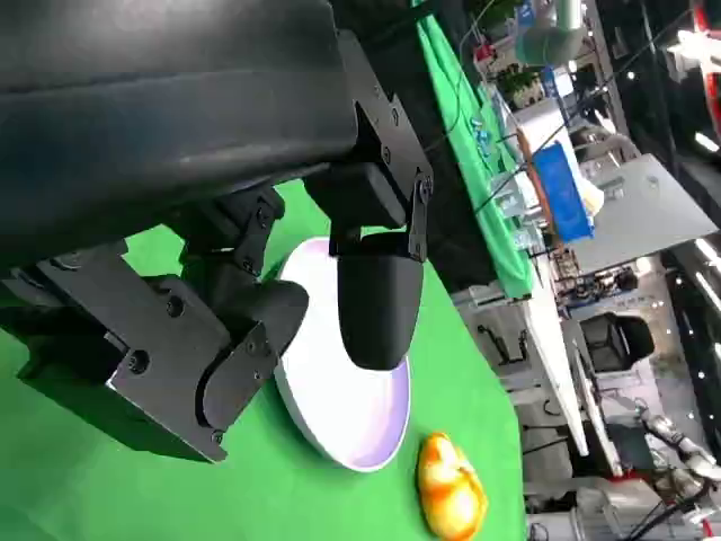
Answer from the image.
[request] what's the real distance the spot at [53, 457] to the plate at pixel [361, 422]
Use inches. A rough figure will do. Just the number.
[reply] 10
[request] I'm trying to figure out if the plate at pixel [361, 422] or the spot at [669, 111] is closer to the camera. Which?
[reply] plate at pixel [361, 422]
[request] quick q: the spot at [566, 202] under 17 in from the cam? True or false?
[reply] False
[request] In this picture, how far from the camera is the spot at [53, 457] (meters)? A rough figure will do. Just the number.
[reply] 0.18
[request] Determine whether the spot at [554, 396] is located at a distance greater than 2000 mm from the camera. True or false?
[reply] False
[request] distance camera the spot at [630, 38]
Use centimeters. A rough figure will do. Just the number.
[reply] 454
